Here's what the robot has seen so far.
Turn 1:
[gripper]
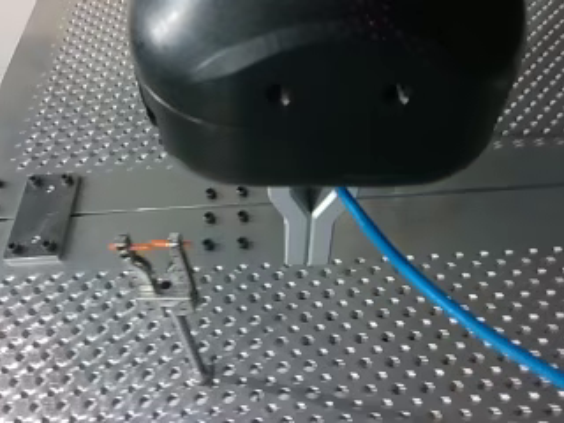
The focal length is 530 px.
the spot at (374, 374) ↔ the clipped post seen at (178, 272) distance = 0.181 metres
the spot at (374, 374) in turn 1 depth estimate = 0.385 metres
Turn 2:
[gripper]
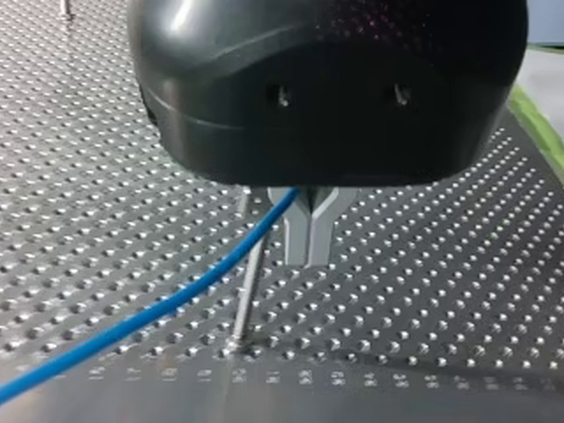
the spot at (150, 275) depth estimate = 0.356 metres
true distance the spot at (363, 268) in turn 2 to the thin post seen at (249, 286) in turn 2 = 0.130 metres
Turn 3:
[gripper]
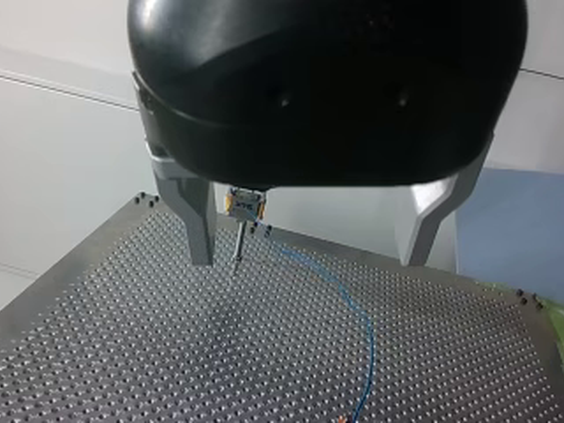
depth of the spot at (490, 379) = 0.780 metres
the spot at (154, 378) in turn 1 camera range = 0.390 metres
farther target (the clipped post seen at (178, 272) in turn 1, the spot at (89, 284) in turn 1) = the spot at (89, 284) in turn 1
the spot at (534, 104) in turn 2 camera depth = 0.694 metres
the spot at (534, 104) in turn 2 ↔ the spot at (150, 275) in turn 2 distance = 0.558 metres
